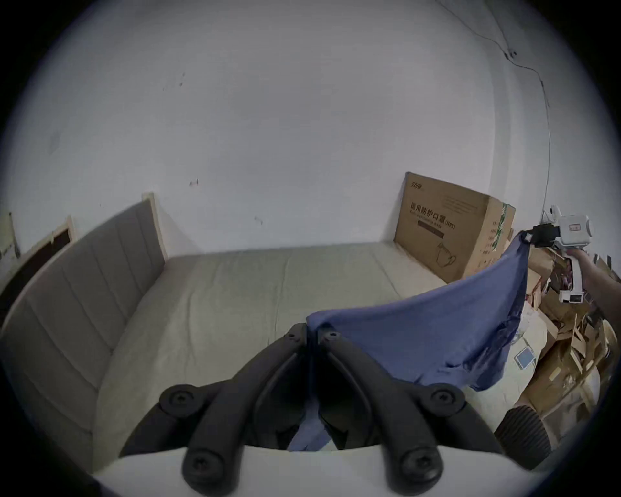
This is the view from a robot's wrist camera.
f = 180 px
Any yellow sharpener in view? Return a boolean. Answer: False
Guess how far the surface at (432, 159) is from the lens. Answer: Its depth is about 40.8 in.
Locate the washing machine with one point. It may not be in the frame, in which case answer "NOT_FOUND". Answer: NOT_FOUND
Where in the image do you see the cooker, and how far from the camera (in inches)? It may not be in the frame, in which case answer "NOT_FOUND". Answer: NOT_FOUND
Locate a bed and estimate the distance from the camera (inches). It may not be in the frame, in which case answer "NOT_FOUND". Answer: (234, 303), 24.6 in
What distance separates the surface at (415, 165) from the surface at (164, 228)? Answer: I get 63.3 in.
